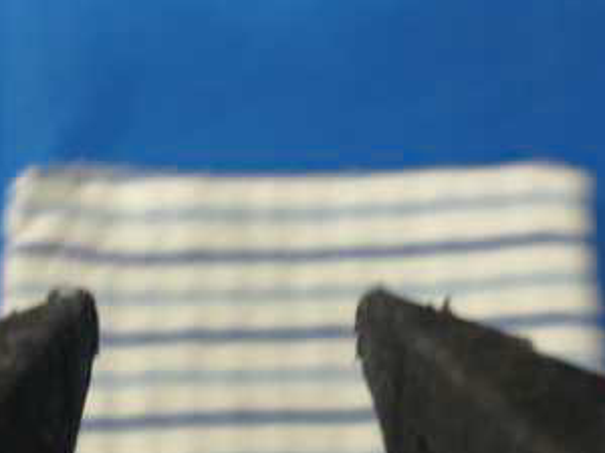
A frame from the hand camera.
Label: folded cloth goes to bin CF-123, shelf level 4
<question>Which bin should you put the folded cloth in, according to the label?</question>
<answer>Bin CF-123</answer>
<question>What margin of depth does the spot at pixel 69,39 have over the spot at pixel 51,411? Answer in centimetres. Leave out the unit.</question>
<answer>32.8</answer>
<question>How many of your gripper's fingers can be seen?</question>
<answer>Two fingers</answer>
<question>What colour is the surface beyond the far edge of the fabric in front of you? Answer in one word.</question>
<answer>Blue</answer>
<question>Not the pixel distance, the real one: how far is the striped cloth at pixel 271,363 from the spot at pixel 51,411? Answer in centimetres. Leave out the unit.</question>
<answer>26.3</answer>
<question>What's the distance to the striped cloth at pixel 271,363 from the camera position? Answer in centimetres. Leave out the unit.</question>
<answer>38.7</answer>
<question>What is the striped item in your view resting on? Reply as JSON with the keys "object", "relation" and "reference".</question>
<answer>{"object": "striped cloth", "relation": "on", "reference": "blue surface"}</answer>
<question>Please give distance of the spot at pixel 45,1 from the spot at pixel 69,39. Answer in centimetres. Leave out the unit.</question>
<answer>2.0</answer>
